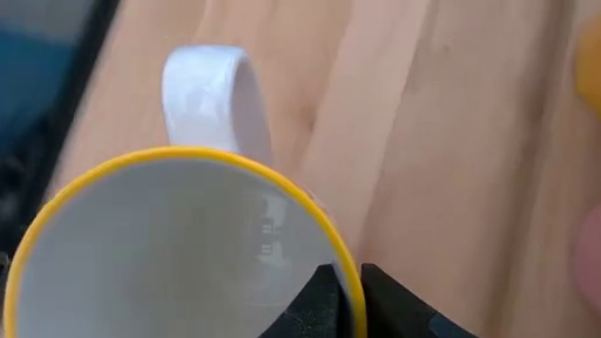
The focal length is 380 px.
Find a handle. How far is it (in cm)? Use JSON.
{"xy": [213, 103], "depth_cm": 8.6}
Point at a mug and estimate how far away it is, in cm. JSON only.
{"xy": [175, 247], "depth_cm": 11.3}
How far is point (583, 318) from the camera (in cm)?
16.2
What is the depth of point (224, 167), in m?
0.091
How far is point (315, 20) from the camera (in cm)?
23.7
